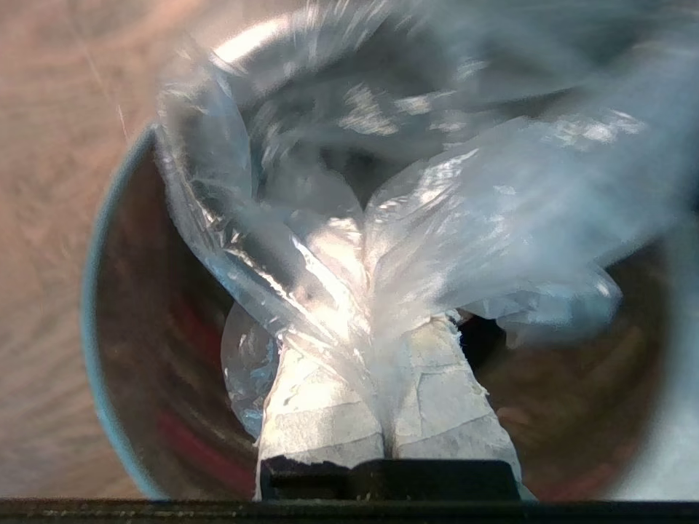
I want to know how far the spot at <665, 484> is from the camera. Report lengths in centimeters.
46.1 centimeters
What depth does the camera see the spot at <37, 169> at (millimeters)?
457 millimeters
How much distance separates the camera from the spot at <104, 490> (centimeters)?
47.5 centimeters
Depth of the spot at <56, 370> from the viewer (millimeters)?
469 millimeters
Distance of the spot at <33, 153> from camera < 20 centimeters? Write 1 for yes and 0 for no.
0
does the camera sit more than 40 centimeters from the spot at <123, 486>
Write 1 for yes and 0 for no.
1
